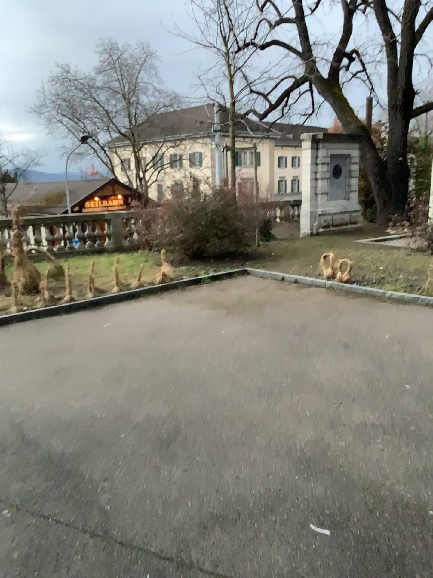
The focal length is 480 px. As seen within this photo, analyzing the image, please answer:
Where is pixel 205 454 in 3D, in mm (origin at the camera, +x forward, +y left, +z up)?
(2768, 60, -986)

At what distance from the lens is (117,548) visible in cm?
206

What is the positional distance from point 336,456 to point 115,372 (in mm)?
2047

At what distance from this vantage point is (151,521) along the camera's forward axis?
2.22 m

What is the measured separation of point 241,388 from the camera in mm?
3646

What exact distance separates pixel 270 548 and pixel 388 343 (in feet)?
9.32

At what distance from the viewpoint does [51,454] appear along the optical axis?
2.82m

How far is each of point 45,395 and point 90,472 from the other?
3.99ft

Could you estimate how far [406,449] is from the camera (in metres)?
2.73

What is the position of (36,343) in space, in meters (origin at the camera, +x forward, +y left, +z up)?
(4.89, 1.83, -0.62)

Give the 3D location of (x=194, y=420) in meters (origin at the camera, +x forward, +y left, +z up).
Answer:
(3.18, 0.14, -0.91)

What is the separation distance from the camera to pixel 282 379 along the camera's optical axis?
3.78m

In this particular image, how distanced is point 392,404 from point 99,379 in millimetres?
2249

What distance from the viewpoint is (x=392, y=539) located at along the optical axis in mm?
2062

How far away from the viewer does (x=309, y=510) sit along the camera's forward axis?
227cm

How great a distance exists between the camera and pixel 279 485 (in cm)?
245
